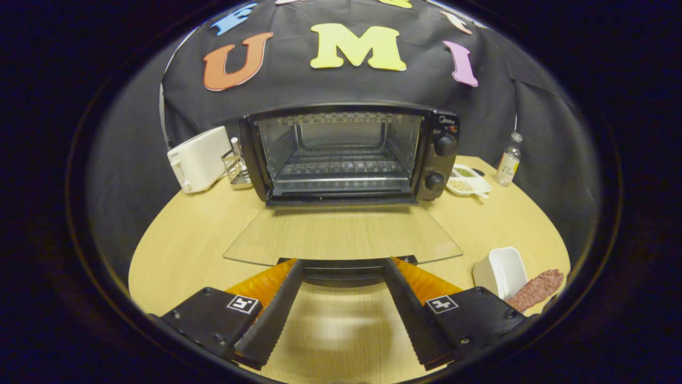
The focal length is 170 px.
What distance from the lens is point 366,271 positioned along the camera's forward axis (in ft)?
0.48

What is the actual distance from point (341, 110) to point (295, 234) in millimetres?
224

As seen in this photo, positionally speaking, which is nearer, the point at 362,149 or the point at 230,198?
the point at 230,198

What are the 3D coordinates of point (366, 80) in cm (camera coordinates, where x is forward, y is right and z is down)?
(47.3, 7.4, -46.6)

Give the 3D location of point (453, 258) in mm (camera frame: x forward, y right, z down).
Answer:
(200, 160, 109)

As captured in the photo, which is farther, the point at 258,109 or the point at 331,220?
the point at 258,109

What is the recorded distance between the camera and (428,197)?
0.29m

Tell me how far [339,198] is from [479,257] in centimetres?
26.8

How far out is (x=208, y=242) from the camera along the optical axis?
8.88 inches

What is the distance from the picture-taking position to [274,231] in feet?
0.88

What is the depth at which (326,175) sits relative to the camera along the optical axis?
32.1cm

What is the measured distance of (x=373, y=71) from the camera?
453mm

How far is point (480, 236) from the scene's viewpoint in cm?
23.1

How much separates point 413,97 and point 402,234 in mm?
579

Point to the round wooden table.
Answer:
[181, 250]

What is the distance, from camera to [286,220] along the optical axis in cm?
29.5

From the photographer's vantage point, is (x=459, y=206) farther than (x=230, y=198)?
No

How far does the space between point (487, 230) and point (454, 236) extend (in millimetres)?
90
